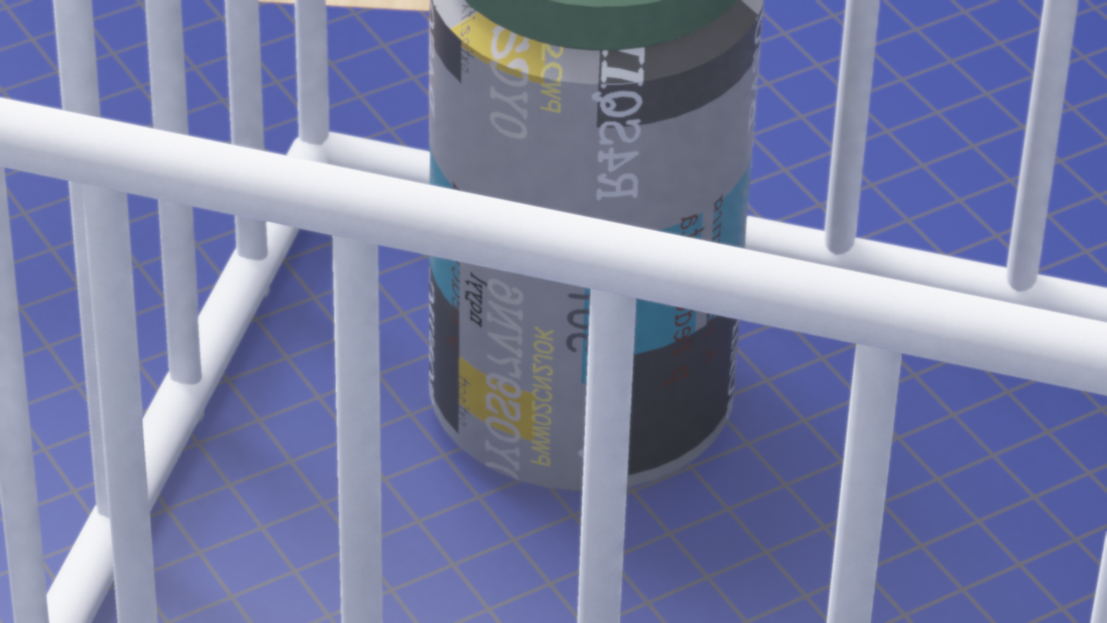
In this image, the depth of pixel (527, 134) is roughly 77 cm.
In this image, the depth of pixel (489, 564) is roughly 83 cm.
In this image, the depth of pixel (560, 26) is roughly 75 cm.
